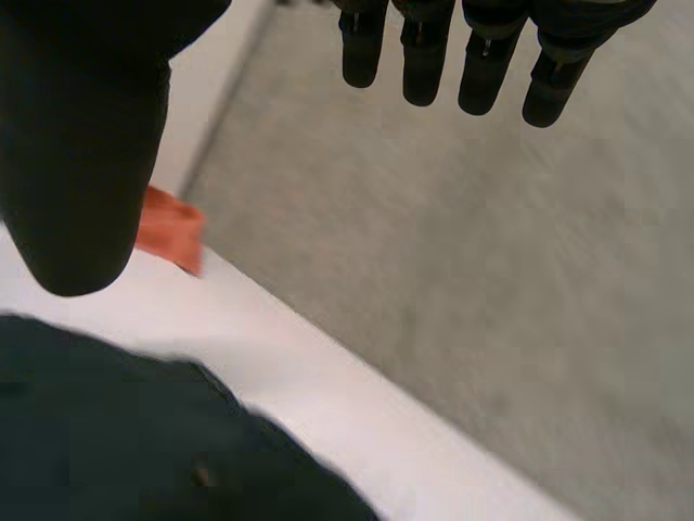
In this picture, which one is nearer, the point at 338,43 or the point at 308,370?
the point at 308,370

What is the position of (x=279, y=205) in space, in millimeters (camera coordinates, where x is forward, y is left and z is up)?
(856, 128, 102)

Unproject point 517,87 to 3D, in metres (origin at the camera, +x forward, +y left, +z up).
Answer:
(0.664, -0.273, 0.265)

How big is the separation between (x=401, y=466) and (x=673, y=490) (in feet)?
1.18

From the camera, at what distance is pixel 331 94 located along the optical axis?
823mm

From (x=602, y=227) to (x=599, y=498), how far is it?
0.37 metres

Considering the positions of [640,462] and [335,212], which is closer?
[640,462]

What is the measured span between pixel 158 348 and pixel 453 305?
436 millimetres

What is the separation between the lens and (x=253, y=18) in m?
0.90

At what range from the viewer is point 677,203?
1.829 ft

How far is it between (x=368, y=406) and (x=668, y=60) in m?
0.62

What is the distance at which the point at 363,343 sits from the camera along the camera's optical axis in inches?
29.34

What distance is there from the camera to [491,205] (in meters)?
0.67

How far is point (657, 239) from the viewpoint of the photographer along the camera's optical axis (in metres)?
0.56

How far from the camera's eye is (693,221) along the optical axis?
0.55 meters

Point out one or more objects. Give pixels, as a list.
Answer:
- navy cloth [131, 435]

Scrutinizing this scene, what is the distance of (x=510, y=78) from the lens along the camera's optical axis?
671mm
